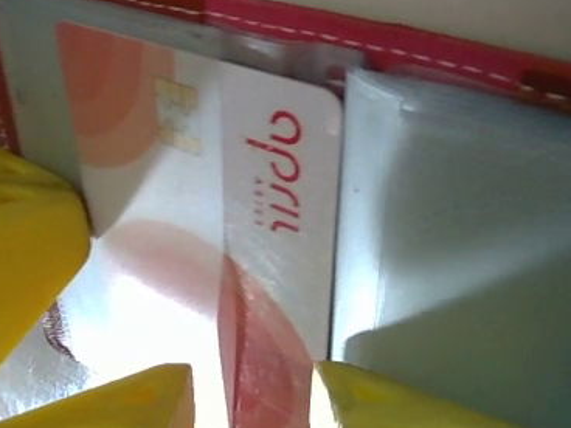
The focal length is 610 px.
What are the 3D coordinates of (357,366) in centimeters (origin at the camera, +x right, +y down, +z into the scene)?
(1.0, 2.2, 9.1)

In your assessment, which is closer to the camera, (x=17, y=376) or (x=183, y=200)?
(x=183, y=200)

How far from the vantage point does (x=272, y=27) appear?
0.077 meters

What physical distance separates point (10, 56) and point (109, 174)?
2.9 centimetres

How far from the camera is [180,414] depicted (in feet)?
0.269

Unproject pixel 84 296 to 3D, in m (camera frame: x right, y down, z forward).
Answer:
(-0.046, 0.019, 0.138)

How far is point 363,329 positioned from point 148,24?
0.175 feet

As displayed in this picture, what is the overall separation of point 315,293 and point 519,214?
0.113 ft

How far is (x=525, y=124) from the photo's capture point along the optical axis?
2.43 inches

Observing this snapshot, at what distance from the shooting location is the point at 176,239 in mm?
105

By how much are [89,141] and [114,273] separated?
31 mm

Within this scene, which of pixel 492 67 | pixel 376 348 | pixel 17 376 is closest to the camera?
pixel 492 67

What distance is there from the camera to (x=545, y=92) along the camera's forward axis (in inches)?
2.47

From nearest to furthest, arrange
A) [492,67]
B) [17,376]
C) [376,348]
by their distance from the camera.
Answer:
[492,67] → [376,348] → [17,376]

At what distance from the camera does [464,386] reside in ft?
0.268

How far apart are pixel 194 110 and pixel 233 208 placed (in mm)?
16

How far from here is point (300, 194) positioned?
0.273 feet

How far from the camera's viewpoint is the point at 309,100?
75 millimetres

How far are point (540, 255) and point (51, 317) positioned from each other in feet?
0.427

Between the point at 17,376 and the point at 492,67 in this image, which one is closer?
the point at 492,67

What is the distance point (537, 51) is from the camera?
2.47 inches

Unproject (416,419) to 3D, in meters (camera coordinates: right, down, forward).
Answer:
(0.015, 0.024, 0.075)

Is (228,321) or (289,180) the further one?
(228,321)
